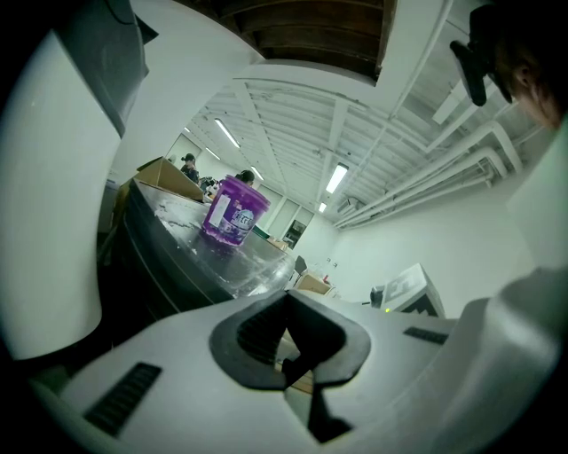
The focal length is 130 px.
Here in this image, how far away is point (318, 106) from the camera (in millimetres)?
1479

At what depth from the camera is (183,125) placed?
36.63 inches

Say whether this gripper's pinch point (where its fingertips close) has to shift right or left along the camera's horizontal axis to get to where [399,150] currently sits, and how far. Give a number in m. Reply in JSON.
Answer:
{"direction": "right", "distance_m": 1.493}

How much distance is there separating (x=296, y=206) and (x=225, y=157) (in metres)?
3.06

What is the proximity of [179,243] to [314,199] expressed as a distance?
4.52 meters

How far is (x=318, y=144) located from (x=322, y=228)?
115.20 inches

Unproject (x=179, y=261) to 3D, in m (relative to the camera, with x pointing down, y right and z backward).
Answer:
(0.061, -0.178, -0.189)

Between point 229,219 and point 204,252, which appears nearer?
point 204,252

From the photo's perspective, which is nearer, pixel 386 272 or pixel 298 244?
pixel 386 272

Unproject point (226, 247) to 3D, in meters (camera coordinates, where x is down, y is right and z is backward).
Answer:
(0.058, -0.148, -0.325)

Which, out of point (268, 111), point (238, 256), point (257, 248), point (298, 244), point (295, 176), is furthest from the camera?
point (298, 244)

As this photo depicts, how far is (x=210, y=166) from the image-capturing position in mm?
4168

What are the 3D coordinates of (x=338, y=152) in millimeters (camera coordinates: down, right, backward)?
(-1297, 961, -2132)

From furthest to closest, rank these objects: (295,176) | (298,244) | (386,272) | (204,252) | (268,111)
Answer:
(298,244)
(295,176)
(268,111)
(386,272)
(204,252)

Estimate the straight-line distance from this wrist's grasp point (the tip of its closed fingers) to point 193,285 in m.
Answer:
0.17

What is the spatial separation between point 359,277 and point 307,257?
232.2cm

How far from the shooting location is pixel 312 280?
2748mm

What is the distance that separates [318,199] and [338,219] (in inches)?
42.81

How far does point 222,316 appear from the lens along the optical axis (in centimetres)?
6.2

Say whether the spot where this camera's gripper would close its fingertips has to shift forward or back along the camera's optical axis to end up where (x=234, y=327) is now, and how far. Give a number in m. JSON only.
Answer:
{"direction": "back", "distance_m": 0.056}

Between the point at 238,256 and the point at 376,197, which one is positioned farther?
the point at 376,197

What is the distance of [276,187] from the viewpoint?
4.70 meters

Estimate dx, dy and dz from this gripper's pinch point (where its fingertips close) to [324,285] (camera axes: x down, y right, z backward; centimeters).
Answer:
(124.3, 83.5, -254.1)

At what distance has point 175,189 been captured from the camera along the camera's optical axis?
0.86 m

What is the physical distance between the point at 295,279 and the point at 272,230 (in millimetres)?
1861

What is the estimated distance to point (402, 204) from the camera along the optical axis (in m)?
1.78

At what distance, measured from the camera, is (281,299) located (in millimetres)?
96
